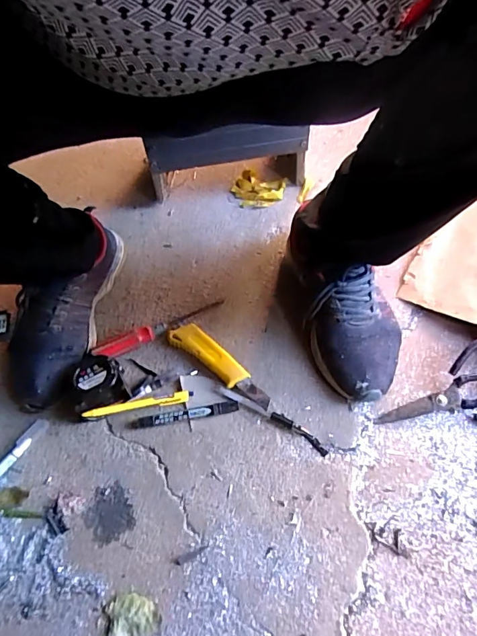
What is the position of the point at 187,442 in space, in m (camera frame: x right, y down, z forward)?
(-0.063, 0.153, 0.556)

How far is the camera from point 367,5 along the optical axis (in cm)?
22.5

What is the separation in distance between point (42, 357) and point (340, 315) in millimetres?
377

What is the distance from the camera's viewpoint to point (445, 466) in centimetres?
52.4

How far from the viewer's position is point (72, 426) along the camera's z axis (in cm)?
57.6

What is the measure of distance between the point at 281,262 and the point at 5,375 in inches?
16.55

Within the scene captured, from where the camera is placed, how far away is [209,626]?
457 mm

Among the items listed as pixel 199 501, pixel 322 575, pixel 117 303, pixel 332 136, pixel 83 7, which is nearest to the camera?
pixel 83 7

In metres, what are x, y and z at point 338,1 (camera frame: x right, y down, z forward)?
(0.048, -0.152, 0.218)

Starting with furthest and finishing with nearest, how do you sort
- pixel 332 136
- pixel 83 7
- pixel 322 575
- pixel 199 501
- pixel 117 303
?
pixel 332 136, pixel 117 303, pixel 199 501, pixel 322 575, pixel 83 7

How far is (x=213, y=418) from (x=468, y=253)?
423 millimetres

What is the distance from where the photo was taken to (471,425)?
54.3 centimetres

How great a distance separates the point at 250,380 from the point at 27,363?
11.18 inches

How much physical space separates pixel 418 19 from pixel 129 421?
501 mm

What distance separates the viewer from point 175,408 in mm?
576

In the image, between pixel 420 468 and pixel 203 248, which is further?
pixel 203 248

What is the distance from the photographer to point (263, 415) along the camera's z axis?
0.565m

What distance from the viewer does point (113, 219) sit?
757 mm

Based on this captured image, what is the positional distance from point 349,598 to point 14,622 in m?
0.347

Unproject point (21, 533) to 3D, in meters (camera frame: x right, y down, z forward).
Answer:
(-0.246, 0.244, 0.516)

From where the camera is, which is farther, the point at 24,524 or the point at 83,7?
the point at 24,524

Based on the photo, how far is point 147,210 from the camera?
2.502 feet
